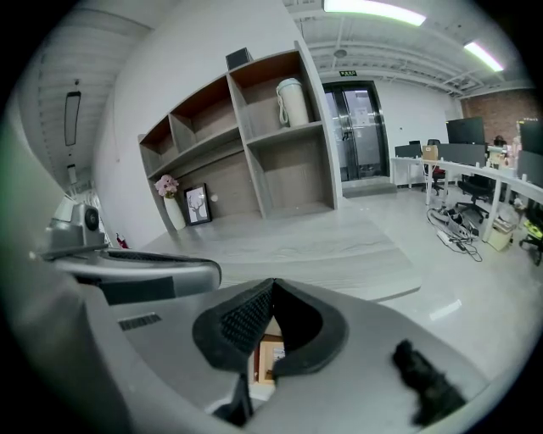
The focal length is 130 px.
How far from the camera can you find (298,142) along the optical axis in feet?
1.500

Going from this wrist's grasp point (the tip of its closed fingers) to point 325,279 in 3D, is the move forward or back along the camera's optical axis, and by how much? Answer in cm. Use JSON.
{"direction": "forward", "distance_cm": 6.8}

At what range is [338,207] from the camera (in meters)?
0.414

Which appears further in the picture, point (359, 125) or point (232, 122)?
point (359, 125)

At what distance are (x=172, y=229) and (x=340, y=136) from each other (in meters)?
3.463

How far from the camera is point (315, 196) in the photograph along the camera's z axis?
522mm

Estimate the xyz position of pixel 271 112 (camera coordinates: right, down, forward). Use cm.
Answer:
(-1.1, -41.5, 42.4)

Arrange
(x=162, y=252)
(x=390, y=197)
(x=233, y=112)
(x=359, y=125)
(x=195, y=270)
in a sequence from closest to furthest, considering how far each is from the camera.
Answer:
(x=195, y=270)
(x=162, y=252)
(x=233, y=112)
(x=390, y=197)
(x=359, y=125)

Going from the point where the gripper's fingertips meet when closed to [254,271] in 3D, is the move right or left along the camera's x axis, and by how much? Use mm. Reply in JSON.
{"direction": "left", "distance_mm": 30}

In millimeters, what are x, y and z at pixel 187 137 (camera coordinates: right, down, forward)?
(-407, -368, 469)

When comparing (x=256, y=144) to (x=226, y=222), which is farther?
(x=226, y=222)

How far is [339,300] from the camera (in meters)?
0.061

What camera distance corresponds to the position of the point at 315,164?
0.474m

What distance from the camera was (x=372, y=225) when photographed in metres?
0.267

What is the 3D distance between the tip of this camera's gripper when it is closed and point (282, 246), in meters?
0.180

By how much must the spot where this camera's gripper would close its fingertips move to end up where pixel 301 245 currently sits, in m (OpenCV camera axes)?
(0.066, 0.009, 0.165)

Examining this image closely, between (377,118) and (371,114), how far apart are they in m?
0.180

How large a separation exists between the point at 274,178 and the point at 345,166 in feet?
9.927

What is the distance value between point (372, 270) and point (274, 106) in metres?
0.598

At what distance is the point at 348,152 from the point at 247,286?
3.486m

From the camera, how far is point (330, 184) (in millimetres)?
397

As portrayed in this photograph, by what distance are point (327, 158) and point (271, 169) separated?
239 mm

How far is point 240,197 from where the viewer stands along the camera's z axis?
604 millimetres

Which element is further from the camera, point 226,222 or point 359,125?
point 359,125

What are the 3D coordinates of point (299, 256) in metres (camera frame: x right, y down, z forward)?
(0.047, 0.077, 0.239)

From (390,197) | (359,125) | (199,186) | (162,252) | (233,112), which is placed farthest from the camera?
(359,125)

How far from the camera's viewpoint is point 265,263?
24.3 cm
